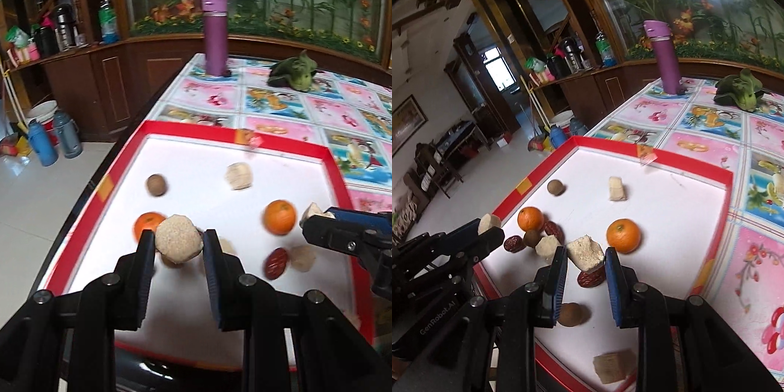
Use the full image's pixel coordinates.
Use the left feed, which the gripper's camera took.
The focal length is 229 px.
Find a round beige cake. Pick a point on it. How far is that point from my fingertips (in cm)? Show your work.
Where the fingertips would meet: at (176, 238), depth ≈ 13.1 cm
Round beige cake: at (178, 244), depth ≈ 11.2 cm
Ahead = object depth - fingertip depth = 11.2 - 13.1 = -1.9 cm
Right of the fingertips ≈ 0.1 cm
Down from the fingertips ≈ -0.2 cm
Distance = √(ahead² + right² + down²) = √((-1.9)² + 0.1² + (-0.2)²) = 1.9 cm
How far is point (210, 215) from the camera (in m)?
0.22
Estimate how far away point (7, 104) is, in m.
1.58
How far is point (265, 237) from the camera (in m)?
0.20
